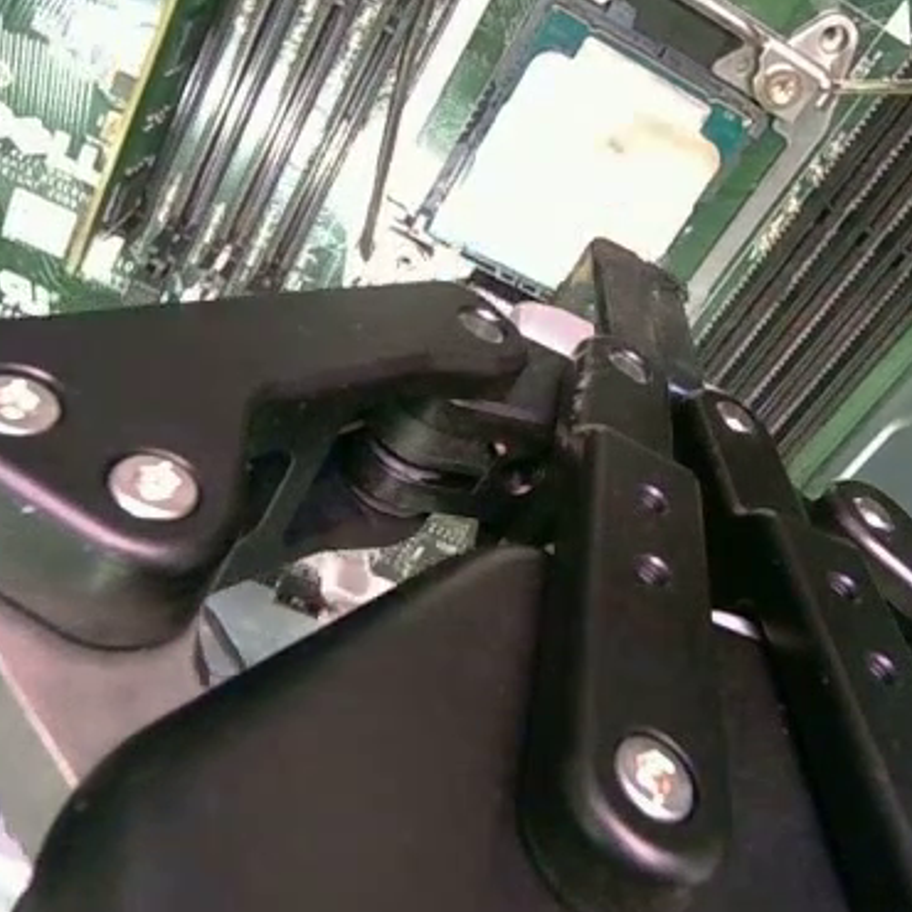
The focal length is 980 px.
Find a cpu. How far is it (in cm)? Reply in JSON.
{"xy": [595, 149], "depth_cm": 19.4}
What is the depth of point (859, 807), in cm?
7.2
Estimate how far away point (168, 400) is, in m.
0.077
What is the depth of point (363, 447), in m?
0.107
